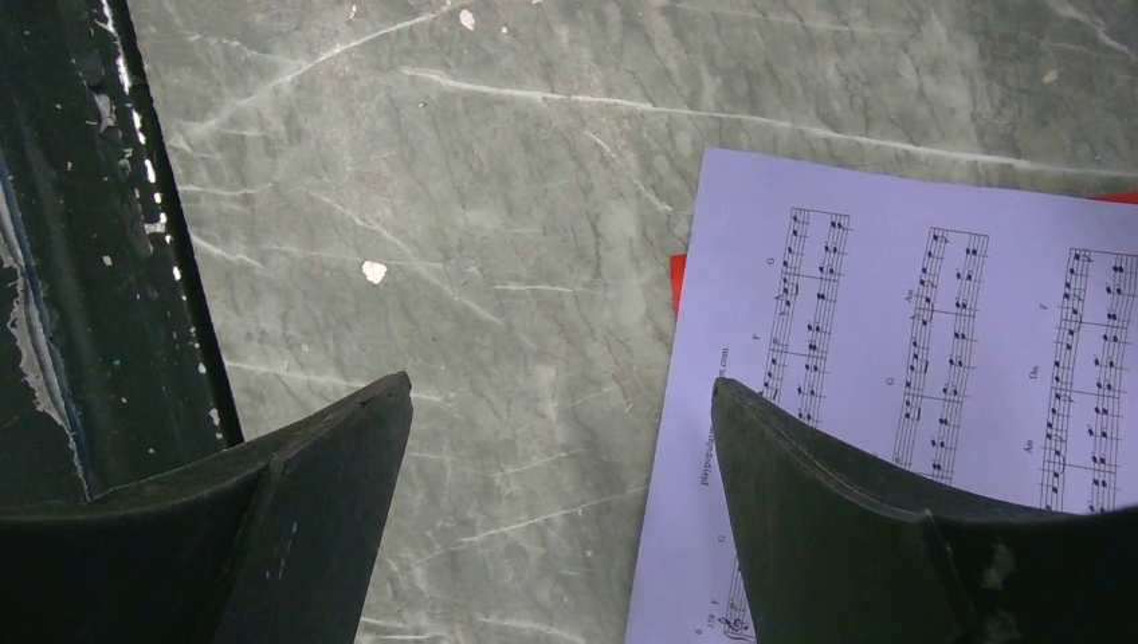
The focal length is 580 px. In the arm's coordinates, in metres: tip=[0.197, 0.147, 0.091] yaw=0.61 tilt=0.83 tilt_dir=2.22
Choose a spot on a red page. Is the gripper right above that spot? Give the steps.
Red page: at (677, 282)
Spot straight below the gripper: (575, 356)
Offset right in the picture ≈ 0.039 m
Offset up in the picture ≈ 0.030 m
Picture right, in the arm's axes = (cos(yaw), sin(yaw)) = (cos(0.61), sin(0.61)) = (0.820, 0.573)
Picture up, in the arm's axes = (-sin(yaw), cos(yaw)) = (-0.573, 0.820)
Move = offset right × picture right + offset up × picture up = 0.039 × (0.820, 0.573) + 0.030 × (-0.573, 0.820) = (0.015, 0.047) m
New position = tip + move = (0.197, 0.147) + (0.015, 0.047) = (0.212, 0.194) m
Distance to move = √(0.015² + 0.047²) = 0.049 m
Lined up (within 0.02 m)? 0.049 ≥ 0.02, so no
